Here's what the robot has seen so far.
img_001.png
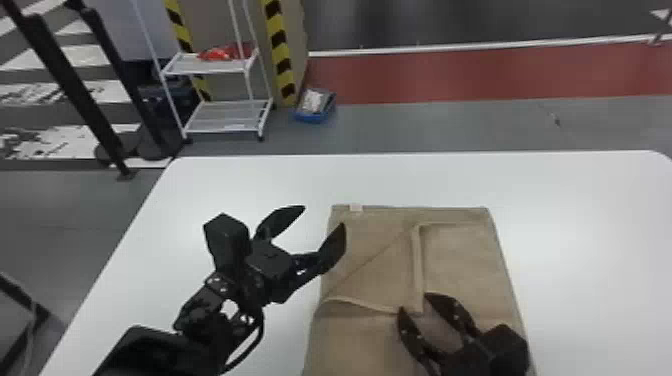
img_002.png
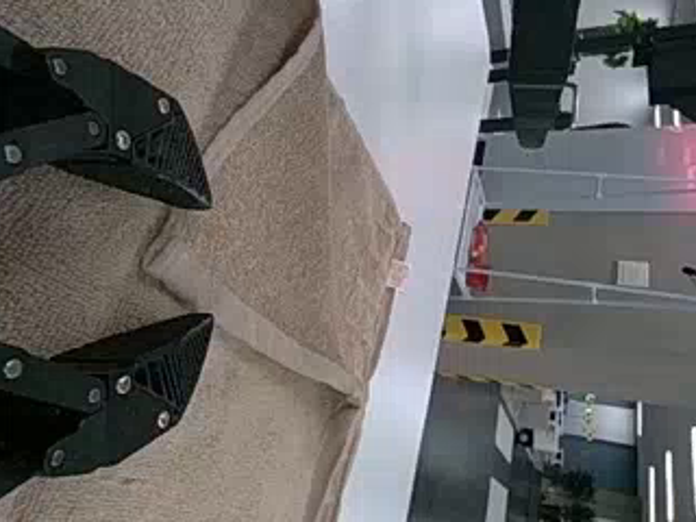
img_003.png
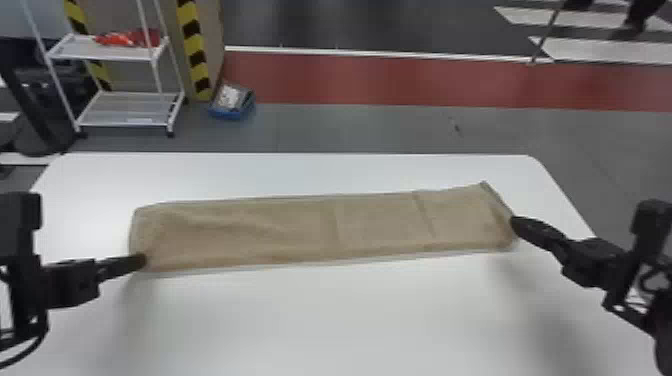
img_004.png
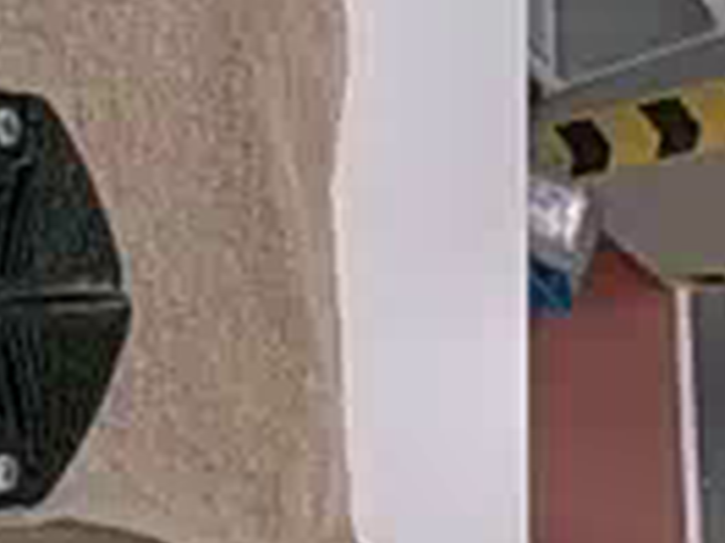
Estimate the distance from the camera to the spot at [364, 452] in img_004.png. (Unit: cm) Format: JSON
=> {"value_cm": 37.3}
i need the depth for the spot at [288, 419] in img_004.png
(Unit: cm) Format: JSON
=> {"value_cm": 31.8}
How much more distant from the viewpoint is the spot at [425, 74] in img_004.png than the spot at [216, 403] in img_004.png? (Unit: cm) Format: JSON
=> {"value_cm": 14.7}
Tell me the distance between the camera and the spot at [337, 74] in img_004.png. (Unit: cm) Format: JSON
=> {"value_cm": 37.4}
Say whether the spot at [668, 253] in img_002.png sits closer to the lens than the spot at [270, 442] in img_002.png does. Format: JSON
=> {"value": false}
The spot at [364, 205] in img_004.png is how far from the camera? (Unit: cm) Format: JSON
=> {"value_cm": 39.9}
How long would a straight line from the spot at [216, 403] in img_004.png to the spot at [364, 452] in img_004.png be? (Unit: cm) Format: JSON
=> {"value_cm": 8.2}
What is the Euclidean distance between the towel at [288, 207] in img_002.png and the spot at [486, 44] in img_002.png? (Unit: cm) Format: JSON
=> {"value_cm": 64.1}
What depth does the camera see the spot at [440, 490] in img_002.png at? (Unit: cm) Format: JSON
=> {"value_cm": 379.2}
